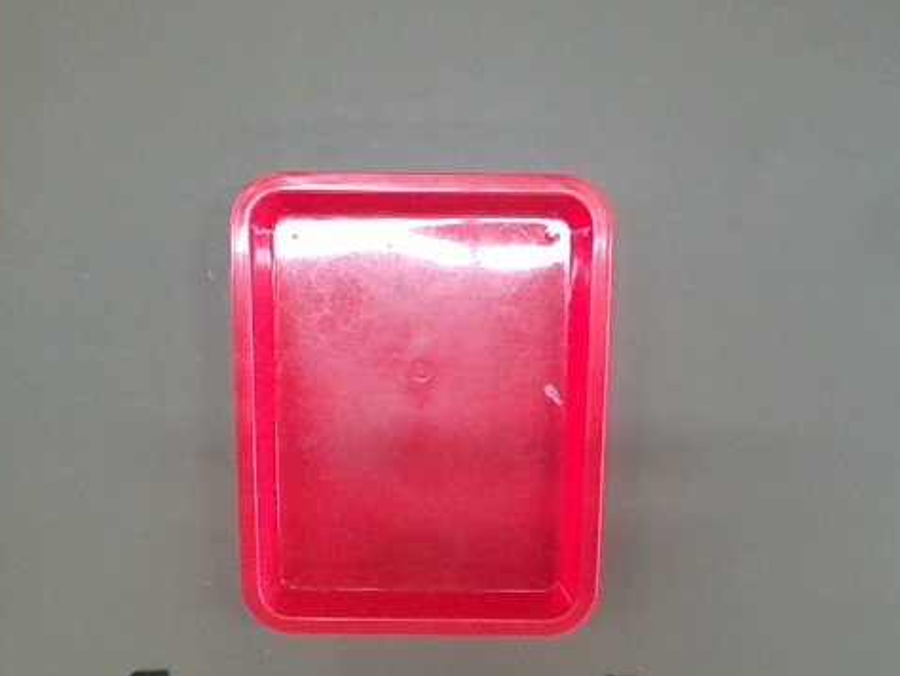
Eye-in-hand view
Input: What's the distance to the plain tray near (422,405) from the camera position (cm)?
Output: About 55.2 centimetres.
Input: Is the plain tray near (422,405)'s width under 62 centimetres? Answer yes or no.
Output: Yes.
